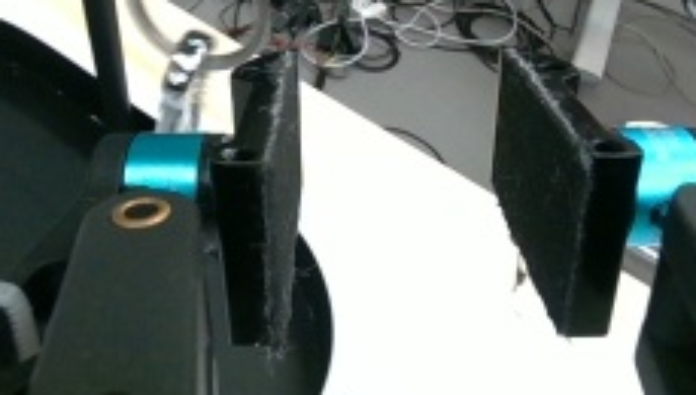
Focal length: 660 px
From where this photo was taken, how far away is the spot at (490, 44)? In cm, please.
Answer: 152.8
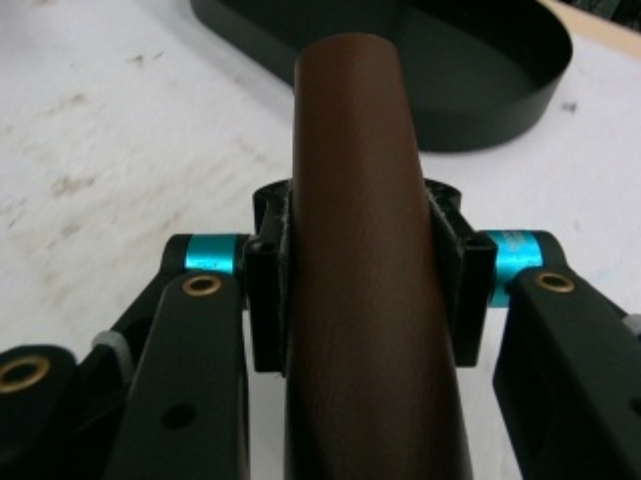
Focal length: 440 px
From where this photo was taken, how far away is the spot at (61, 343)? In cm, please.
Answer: 17.4
